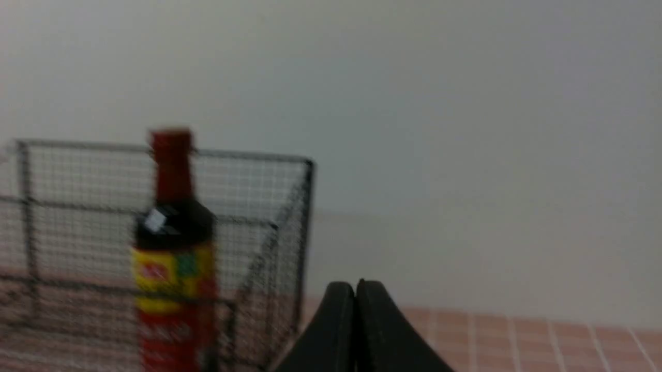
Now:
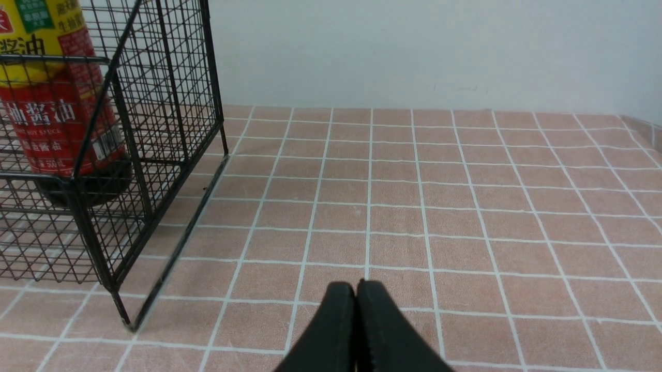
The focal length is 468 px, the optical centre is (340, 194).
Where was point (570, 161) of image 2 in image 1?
out of view
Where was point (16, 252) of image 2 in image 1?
out of view
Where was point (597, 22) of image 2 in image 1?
out of view
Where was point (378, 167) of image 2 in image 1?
out of view
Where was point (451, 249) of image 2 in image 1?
out of view
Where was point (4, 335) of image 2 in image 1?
out of view
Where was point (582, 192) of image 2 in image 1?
out of view
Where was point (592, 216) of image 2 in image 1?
out of view
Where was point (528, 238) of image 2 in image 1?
out of view
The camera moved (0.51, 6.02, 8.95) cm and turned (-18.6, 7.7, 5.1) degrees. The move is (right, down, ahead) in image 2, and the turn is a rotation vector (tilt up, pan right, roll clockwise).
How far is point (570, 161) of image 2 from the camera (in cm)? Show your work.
Match in image 1: out of view, so can't triangulate
Estimated depth ~ 49.8 cm
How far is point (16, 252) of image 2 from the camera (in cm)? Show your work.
Match in image 1: out of view, so can't triangulate
Estimated depth ~ 38.1 cm
